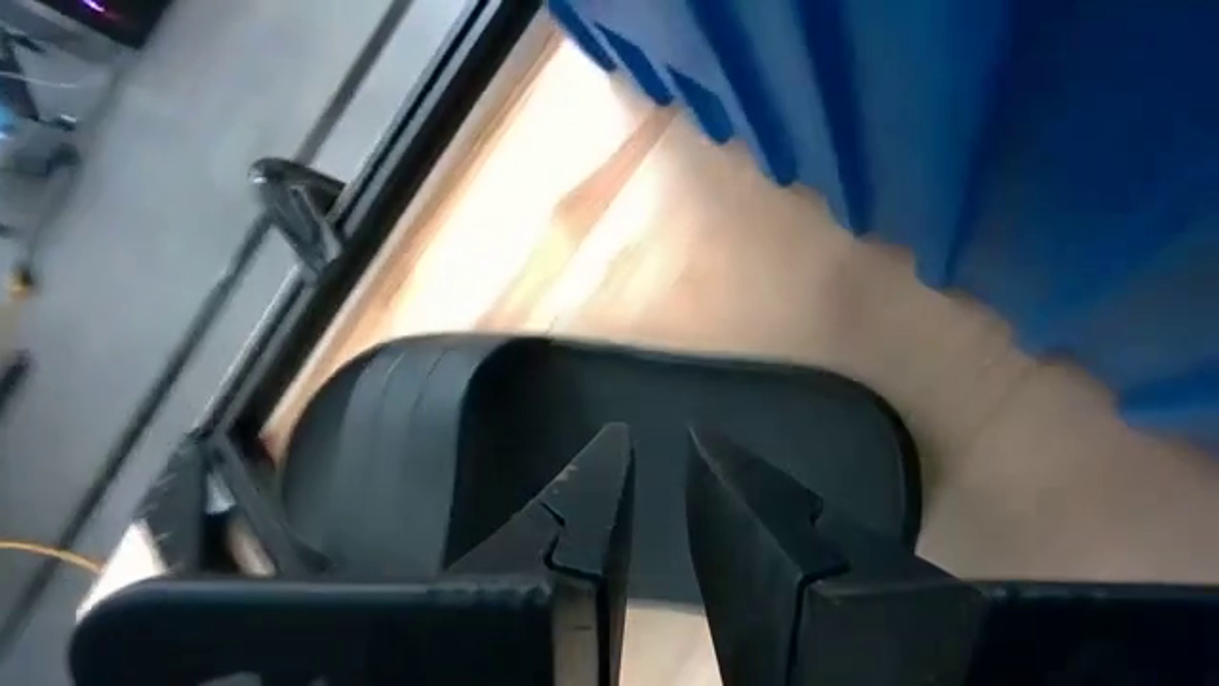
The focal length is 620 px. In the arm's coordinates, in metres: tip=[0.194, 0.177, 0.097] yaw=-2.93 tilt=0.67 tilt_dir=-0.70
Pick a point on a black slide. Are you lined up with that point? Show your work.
Black slide: pixel (450, 420)
Where the gripper would land if it went straight down: (791, 454)
Error right in the picture ≈ -0.097 m
Error up in the picture ≈ 0.012 m
Picture right, in the arm's axes = (cos(yaw), sin(yaw)) = (cos(-2.93), sin(-2.93)) = (-0.978, -0.210)
Picture up, in the arm's axes = (-sin(yaw), cos(yaw)) = (0.210, -0.978)
Move = error right * picture right + error up * picture up = -0.097 * (-0.978, -0.210) + 0.012 * (0.210, -0.978) = (0.097, 0.009) m
Goal = tip + move = (0.194, 0.177) + (0.097, 0.009) = (0.291, 0.186) m
Distance to move = sqrt(0.097^2 + 0.009^2) = 0.097 m
Lined up (within 0.02 m)? 0.097 >= 0.02, so no
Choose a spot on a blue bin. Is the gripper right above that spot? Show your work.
Blue bin: pixel (997, 124)
Where the gripper would land if it went straight down: (791, 454)
Error right in the picture ≈ 0.055 m
Error up in the picture ≈ 0.052 m
Picture right, in the arm's axes = (cos(yaw), sin(yaw)) = (cos(-2.93), sin(-2.93)) = (-0.978, -0.210)
Picture up, in the arm's axes = (-sin(yaw), cos(yaw)) = (0.210, -0.978)
Move = error right * picture right + error up * picture up = 0.055 * (-0.978, -0.210) + 0.052 * (0.210, -0.978) = (-0.043, -0.062) m
Goal = tip + move = (0.194, 0.177) + (-0.043, -0.062) = (0.151, 0.115) m
Distance to move = sqrt((-0.043)^2 + (-0.062)^2) = 0.075 m
Lined up (within 0.02 m)? 0.075 >= 0.02, so no
